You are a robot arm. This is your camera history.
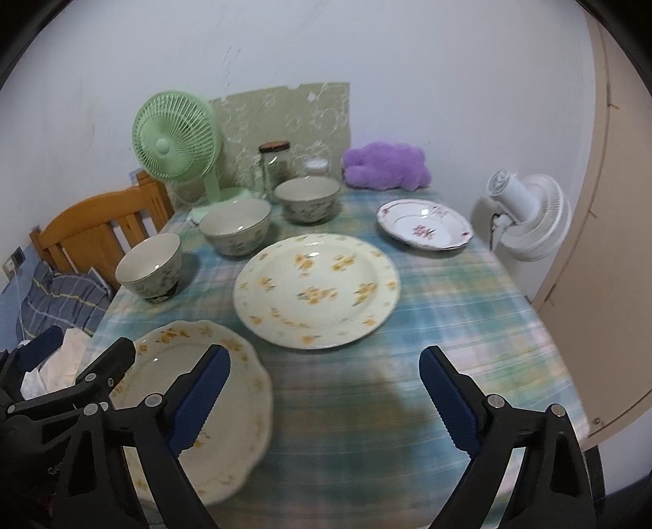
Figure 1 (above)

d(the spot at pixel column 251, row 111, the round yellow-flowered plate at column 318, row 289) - 513 millimetres
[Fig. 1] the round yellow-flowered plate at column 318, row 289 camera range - 337 millimetres
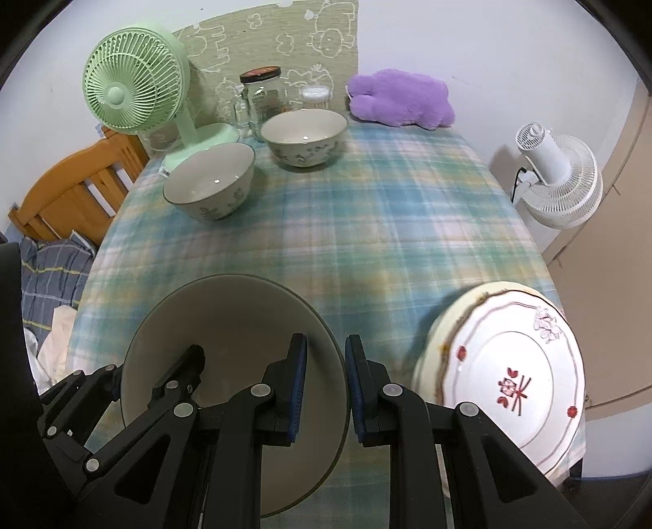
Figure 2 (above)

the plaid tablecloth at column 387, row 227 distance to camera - 291 millimetres
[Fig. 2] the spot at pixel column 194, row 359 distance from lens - 136 millimetres
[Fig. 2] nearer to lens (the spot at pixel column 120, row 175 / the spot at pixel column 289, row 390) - the spot at pixel column 289, row 390
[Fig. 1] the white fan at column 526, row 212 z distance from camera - 516 millimetres
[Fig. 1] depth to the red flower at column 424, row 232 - 429 millimetres
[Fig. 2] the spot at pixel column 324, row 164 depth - 362 millimetres
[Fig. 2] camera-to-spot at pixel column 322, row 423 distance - 106 millimetres
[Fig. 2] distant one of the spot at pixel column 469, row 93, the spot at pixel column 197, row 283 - the spot at pixel column 469, row 93
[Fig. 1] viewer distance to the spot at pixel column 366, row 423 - 206 millimetres
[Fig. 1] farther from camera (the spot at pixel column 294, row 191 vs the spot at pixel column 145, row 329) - the spot at pixel column 294, row 191
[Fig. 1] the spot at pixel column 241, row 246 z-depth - 369 millimetres
